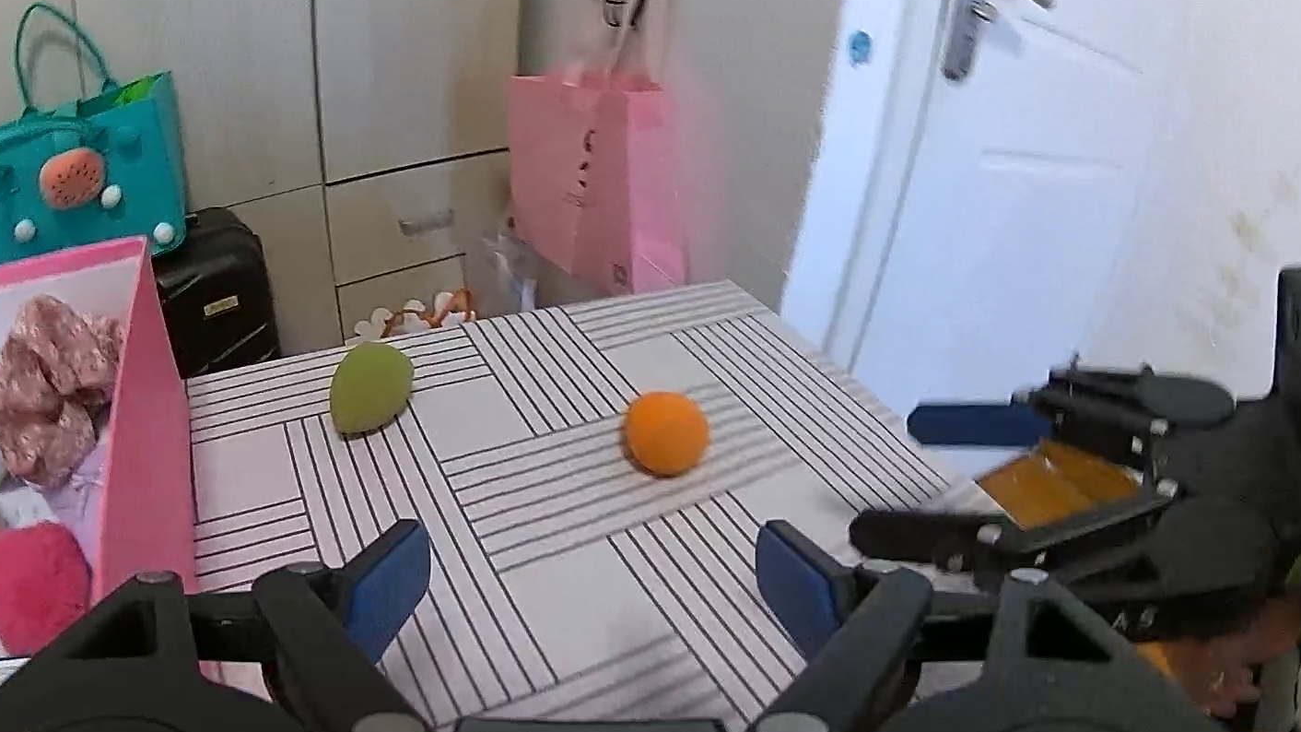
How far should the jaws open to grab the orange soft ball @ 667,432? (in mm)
46
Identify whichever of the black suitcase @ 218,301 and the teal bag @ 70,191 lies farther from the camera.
black suitcase
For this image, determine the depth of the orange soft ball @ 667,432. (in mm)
340
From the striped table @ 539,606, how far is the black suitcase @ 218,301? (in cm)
70.6
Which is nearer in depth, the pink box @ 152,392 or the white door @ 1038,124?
pink box
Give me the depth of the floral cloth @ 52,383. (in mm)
235
